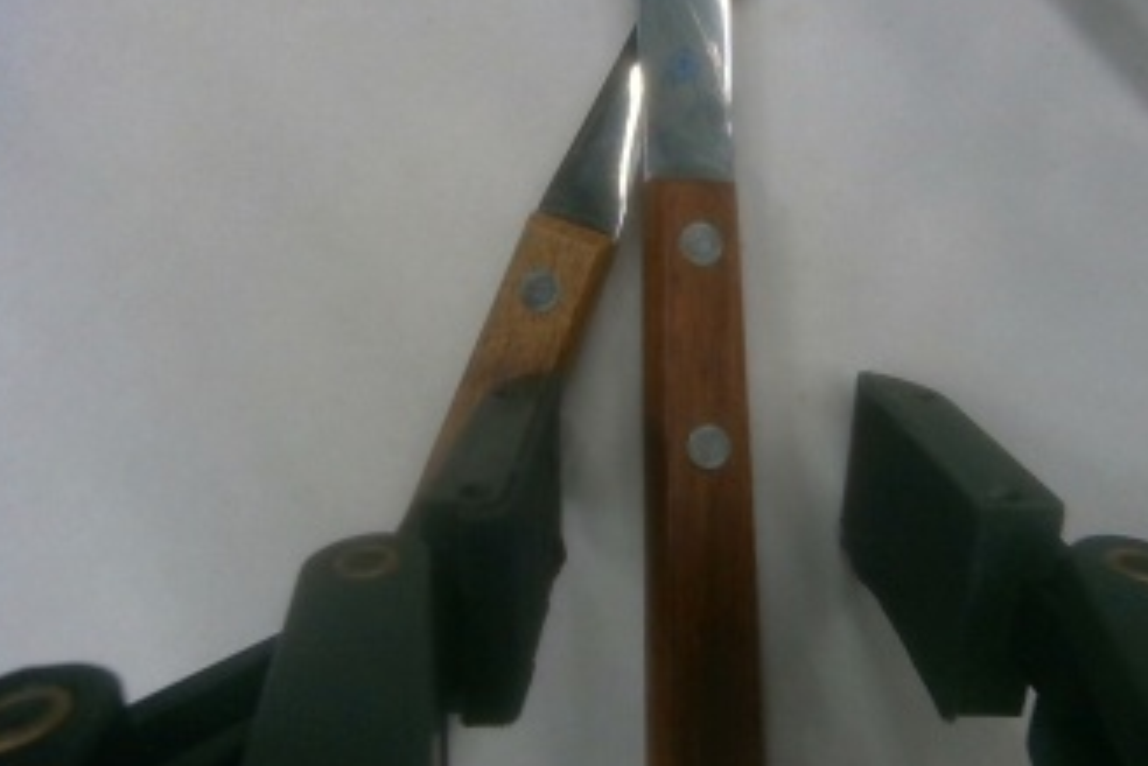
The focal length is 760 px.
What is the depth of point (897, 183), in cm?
11.2
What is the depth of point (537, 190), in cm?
12.0
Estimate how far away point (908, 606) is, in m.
0.080
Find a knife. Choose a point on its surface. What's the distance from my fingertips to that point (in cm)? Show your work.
Where the fingertips would meet: at (695, 436), depth ≈ 11.2 cm
Knife: at (691, 414), depth ≈ 10.1 cm
Forward = object depth − fingertip depth = 10.1 − 11.2 = -1.1 cm
Right of the fingertips ≈ -0.1 cm
Down from the fingertips ≈ -0.4 cm
Distance = √(forward² + right² + down²) = √((-1.1)² + (-0.1)² + (-0.4)²) = 1.2 cm
